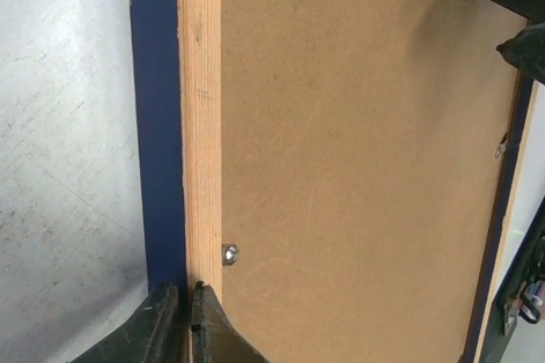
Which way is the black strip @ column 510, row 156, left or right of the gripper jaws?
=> Right
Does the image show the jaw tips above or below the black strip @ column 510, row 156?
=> Below
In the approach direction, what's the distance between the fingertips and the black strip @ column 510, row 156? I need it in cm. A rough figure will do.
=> Roughly 19 cm
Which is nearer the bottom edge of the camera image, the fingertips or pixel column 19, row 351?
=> Pixel column 19, row 351
